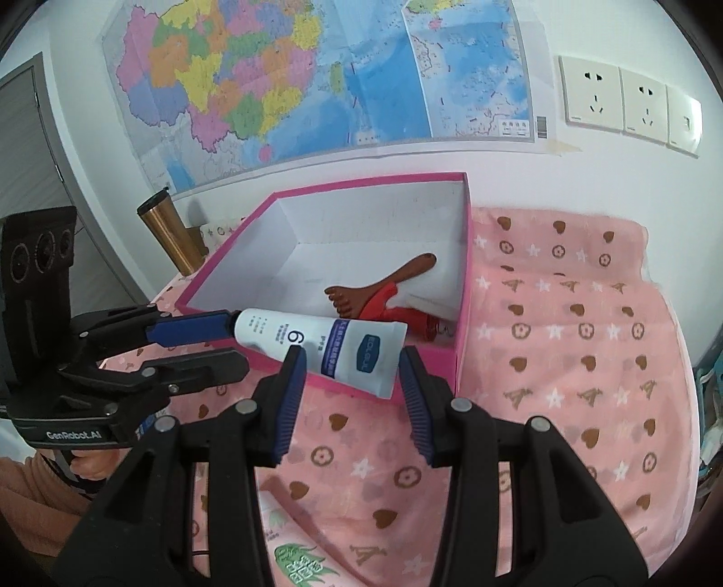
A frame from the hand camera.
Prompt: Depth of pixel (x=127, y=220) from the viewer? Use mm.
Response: Around 898mm.

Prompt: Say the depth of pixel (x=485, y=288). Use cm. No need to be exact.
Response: Around 30cm.

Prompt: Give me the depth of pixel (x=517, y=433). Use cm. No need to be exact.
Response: Around 6cm.

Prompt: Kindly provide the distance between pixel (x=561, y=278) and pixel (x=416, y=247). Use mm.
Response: Around 207mm.

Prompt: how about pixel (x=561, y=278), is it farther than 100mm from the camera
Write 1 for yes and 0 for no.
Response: 1

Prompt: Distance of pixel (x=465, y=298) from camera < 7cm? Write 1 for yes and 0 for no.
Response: 0

